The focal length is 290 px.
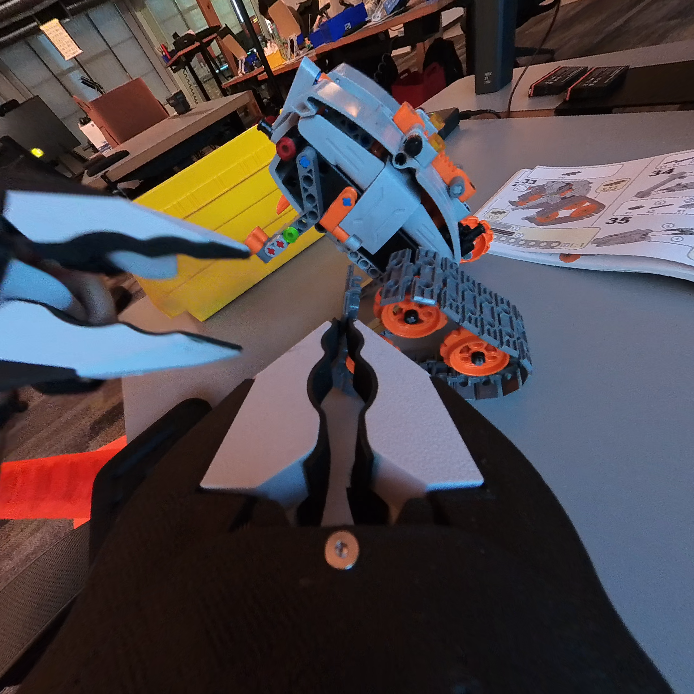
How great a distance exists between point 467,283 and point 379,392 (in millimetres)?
85

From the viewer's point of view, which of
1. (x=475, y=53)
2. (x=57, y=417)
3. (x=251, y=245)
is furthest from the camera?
(x=57, y=417)

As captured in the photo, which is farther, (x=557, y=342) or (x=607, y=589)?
(x=557, y=342)

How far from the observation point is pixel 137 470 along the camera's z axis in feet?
0.672

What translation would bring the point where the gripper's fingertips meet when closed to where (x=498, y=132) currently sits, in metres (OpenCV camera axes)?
(0.196, -0.262, 0.221)

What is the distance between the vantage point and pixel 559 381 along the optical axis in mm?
163

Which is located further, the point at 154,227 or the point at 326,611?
the point at 154,227

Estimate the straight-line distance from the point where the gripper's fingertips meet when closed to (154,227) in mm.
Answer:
103

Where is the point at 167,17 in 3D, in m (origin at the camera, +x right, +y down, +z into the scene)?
(-3.072, -5.622, 4.974)

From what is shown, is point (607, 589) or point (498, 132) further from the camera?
point (498, 132)

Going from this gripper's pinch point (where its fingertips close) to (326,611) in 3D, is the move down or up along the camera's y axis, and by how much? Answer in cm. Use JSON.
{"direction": "down", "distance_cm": 5.3}

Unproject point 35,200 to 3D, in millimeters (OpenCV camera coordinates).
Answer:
(-141, -66, 131)

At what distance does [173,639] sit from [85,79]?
800.4 centimetres

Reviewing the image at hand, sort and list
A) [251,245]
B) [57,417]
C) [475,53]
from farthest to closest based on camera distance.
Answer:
1. [57,417]
2. [475,53]
3. [251,245]

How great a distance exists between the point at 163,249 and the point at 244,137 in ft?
1.242

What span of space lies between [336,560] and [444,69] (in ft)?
10.905

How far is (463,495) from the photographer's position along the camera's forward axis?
63mm

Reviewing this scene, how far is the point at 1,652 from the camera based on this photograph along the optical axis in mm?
273

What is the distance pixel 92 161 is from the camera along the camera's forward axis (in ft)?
4.804

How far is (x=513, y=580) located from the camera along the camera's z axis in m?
0.046

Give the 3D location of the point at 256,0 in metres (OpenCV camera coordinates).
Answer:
(-1.396, -5.318, 4.470)

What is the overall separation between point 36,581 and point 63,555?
0.103ft

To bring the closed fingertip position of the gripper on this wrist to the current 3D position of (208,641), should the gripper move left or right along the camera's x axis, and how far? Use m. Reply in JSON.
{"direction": "left", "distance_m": 0.018}

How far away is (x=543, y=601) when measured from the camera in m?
0.044

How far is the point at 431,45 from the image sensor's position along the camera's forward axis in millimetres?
2347

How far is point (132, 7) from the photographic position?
16.010 ft

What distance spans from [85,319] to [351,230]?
16.6cm
